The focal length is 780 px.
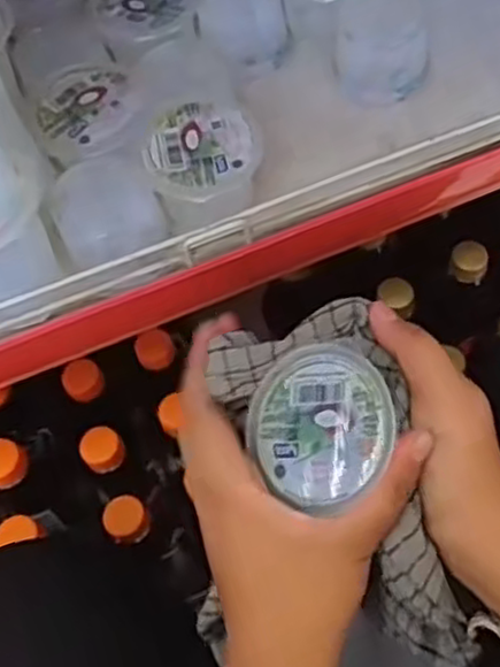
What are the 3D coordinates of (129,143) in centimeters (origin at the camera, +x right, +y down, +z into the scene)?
(-6.8, -10.8, 44.4)

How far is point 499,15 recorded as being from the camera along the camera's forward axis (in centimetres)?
52.6

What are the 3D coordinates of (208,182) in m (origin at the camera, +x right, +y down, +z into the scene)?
(-0.023, -0.083, 0.429)

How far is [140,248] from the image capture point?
0.450 metres

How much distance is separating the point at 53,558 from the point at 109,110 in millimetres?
344

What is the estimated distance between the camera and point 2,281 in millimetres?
423

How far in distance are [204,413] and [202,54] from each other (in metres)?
0.246

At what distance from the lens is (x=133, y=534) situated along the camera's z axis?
0.579 m

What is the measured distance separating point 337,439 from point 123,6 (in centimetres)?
32.1

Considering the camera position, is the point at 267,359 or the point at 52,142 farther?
the point at 52,142

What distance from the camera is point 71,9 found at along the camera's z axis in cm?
49.8

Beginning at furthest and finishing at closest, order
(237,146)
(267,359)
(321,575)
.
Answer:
(237,146), (267,359), (321,575)

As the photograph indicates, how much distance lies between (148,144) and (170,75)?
58 millimetres

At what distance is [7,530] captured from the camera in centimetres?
54.8

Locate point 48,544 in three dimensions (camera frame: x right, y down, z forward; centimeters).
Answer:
(-14.9, 15.7, 62.0)

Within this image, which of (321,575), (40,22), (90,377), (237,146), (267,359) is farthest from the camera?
(90,377)

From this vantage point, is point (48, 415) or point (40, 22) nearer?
point (40, 22)

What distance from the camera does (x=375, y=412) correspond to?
0.332m

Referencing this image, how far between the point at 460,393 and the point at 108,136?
247 millimetres

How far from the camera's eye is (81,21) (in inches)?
19.37

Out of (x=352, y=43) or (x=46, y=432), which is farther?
(x=46, y=432)

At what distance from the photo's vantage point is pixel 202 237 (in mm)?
434

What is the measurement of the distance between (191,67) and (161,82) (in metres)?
0.025
